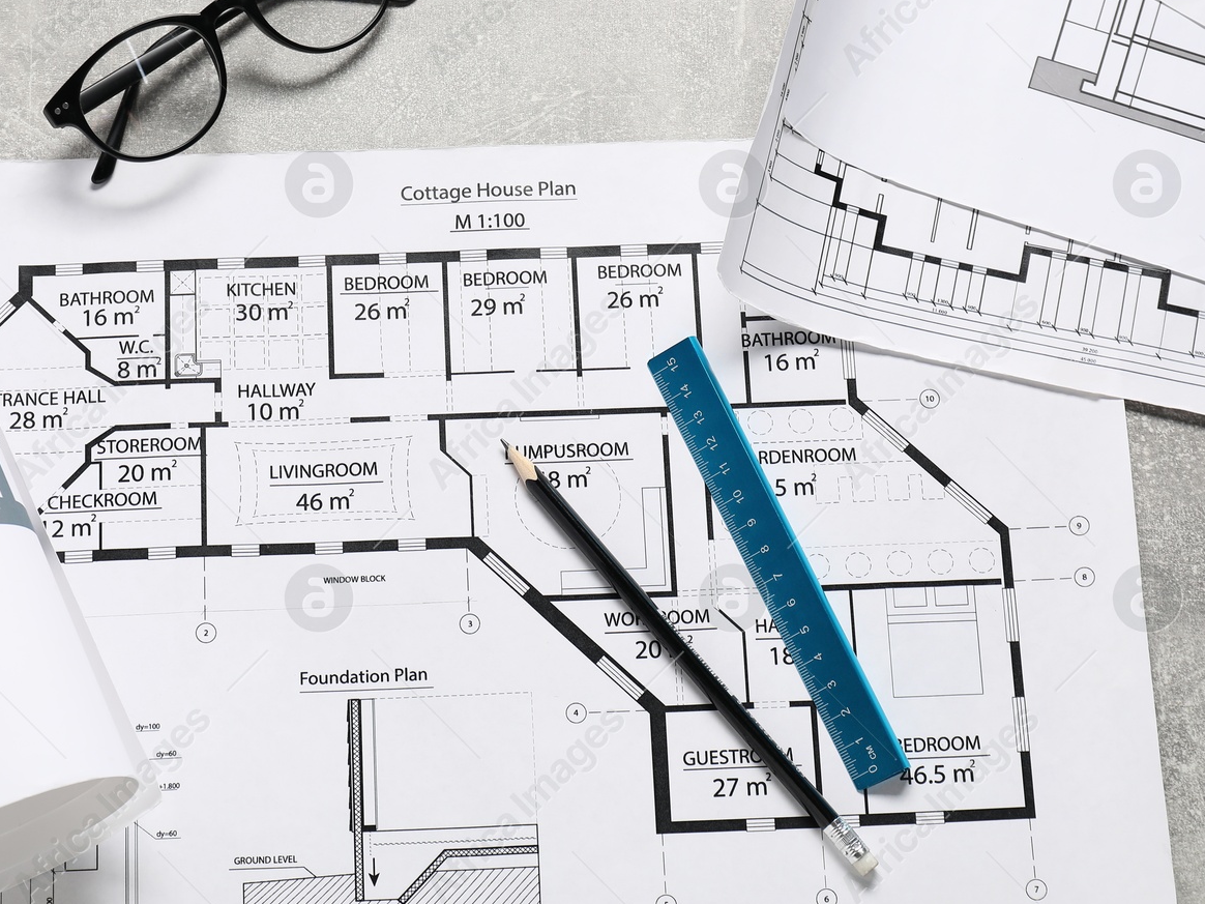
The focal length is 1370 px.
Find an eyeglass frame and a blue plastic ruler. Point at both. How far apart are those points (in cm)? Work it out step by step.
Eyeglass frame: at (223, 16), depth: about 47.2 cm
Blue plastic ruler: at (777, 565), depth: about 44.9 cm
Offset in the image plane: about 26.4 cm
Depth offset = 47.2 - 44.9 = 2.3 cm
Straight-line distance = sqrt(offset in the image plane^2 + depth offset^2) = sqrt(26.4^2 + 2.3^2) = 26.5 cm
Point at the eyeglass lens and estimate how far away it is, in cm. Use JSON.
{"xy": [151, 90], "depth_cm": 47.5}
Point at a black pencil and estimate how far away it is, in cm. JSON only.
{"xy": [697, 668], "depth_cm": 44.5}
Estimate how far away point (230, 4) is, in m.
0.471
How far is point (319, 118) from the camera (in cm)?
47.4
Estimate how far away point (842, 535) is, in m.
0.456
